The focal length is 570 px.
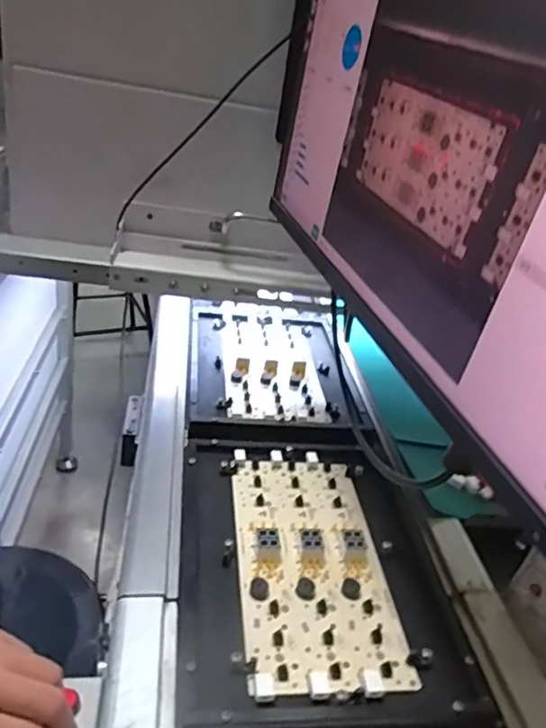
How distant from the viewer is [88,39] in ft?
2.18

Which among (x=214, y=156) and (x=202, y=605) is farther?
(x=214, y=156)

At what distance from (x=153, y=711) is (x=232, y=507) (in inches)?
8.30

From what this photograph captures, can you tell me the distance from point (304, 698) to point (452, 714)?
109 millimetres

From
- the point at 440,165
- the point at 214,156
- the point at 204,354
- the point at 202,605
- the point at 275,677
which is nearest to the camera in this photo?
the point at 440,165

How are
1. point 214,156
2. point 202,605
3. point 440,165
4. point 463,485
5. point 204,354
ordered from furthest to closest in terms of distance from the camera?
point 204,354
point 214,156
point 463,485
point 202,605
point 440,165

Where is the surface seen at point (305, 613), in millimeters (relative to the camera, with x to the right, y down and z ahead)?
(28, 208, 476)

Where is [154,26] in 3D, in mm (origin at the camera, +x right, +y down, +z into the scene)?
(-144, -409, 690)

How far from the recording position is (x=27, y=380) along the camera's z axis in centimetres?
110.6

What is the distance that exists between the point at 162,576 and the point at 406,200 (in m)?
0.36

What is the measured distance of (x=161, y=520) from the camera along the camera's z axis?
0.53 metres

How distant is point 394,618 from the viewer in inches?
19.03

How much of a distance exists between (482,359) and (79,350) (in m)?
2.05

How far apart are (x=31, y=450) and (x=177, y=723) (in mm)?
889

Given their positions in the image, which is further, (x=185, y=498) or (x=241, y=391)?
(x=241, y=391)

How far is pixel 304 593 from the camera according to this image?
49.0 centimetres

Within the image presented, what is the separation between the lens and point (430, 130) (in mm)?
386

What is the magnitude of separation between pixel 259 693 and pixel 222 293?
1.529 feet

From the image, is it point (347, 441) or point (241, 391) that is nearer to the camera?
point (347, 441)

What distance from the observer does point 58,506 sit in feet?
5.04

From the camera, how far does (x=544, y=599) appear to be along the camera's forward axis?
0.52 metres

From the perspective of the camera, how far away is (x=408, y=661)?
1.467ft

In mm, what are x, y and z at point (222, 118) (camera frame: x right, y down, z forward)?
(-59, -289, 669)
